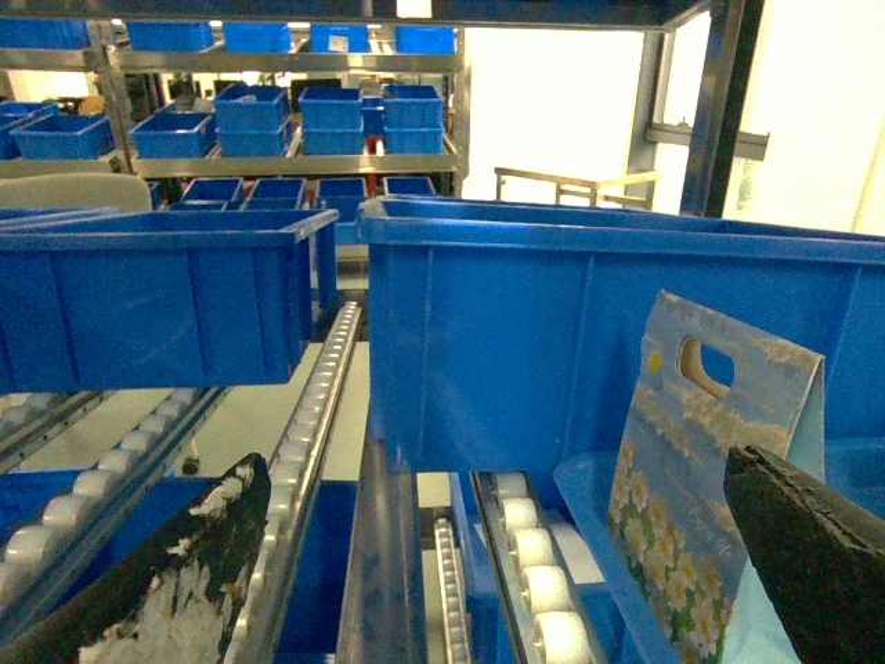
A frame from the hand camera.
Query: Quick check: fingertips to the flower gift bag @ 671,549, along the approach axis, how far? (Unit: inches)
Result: Roughly 4.0 in ahead of the tips.
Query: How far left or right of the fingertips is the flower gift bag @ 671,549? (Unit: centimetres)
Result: Should be 9.3 cm right.
